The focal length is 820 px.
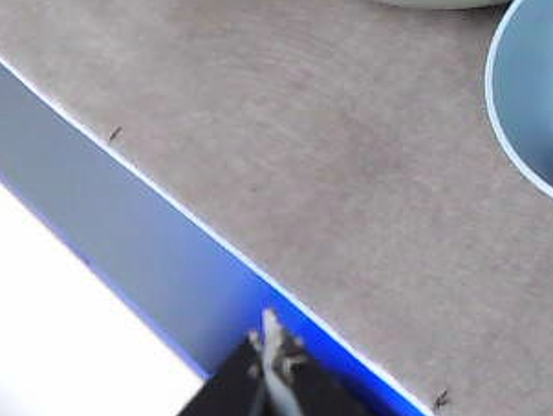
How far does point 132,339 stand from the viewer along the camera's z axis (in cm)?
40.0

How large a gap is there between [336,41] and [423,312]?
0.146 meters

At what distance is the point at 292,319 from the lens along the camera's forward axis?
375mm

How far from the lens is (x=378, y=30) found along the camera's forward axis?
0.406m

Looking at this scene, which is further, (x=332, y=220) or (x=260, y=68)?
(x=260, y=68)

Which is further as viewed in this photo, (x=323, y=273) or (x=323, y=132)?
(x=323, y=132)

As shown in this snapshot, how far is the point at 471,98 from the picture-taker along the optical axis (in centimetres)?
37.8

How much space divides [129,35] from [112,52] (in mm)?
13

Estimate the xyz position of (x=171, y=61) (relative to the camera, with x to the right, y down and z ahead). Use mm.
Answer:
(-57, -79, 444)

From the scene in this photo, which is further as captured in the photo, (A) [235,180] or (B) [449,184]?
(A) [235,180]

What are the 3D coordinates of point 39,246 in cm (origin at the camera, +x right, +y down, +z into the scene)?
(-12.6, 2.0, 43.7)

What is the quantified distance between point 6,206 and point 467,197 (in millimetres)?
249

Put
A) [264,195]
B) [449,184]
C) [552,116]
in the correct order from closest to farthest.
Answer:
[552,116]
[449,184]
[264,195]

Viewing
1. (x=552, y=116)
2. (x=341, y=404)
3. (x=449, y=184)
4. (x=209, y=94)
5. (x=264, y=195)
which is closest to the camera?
(x=341, y=404)

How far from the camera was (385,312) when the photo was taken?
357mm

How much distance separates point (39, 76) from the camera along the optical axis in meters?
0.472

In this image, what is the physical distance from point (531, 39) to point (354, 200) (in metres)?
0.104

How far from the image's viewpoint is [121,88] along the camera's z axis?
448 millimetres

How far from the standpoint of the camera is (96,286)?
0.416 metres

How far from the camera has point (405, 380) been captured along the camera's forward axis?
1.131 ft

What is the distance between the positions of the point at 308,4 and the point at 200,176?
0.106 m

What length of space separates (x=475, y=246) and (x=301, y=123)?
105 millimetres

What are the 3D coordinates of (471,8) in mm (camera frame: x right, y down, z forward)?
(93, -95, 393)
